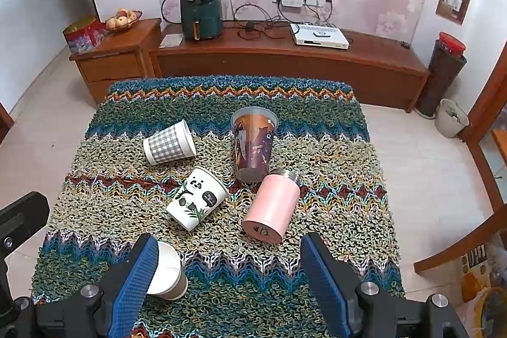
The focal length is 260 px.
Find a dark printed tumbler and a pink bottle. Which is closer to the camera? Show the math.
Dark printed tumbler: at (253, 143), depth ≈ 42.7 cm
Pink bottle: at (271, 206), depth ≈ 36.5 cm
Comparison: 36.5 < 42.7
Closer: pink bottle
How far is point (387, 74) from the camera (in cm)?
130.7
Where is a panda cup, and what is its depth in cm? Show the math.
Position in the image: (197, 197)
Edge pixels: (177, 222), (216, 177)
Apparent span = √((216 - 177)² + (222 - 177)²) = 60 px
True span ≈ 9.0 cm
Depth = focal length × true span / apparent span = 260 × 9.0 / 60 = 39.0 cm
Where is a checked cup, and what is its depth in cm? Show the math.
Position in the image: (169, 142)
Edge pixels: (144, 149), (192, 137)
Apparent span = √((192 - 144)² + (149 - 137)²) = 49 px
True span ≈ 9.1 cm
Depth = focal length × true span / apparent span = 260 × 9.1 / 49 = 48.3 cm
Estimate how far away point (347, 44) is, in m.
1.26
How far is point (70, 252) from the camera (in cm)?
39.2
